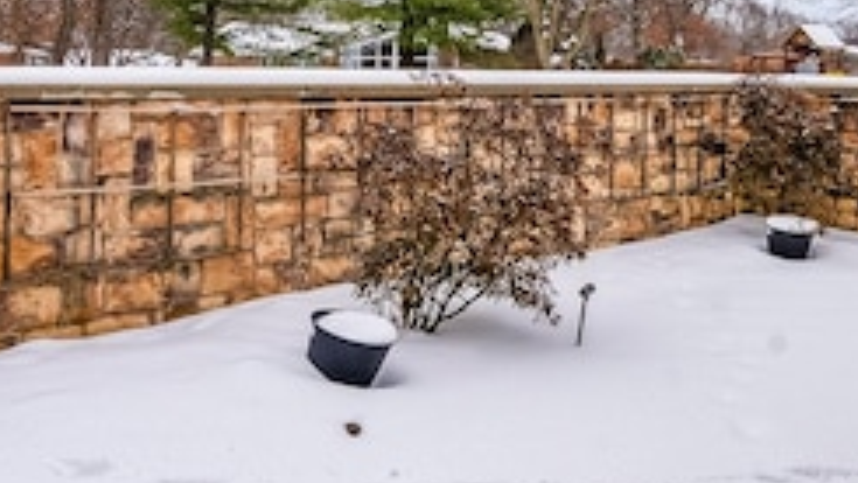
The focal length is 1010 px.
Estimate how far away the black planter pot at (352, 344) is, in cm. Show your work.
Endpoints: (307, 342), (396, 342)
True size ≈ 30.0 cm
Apparent size = 396 - 307 = 89 px
Distance from the camera = focal length × true size / apparent size = 1010 × 30.0 / 89 = 340.4 cm
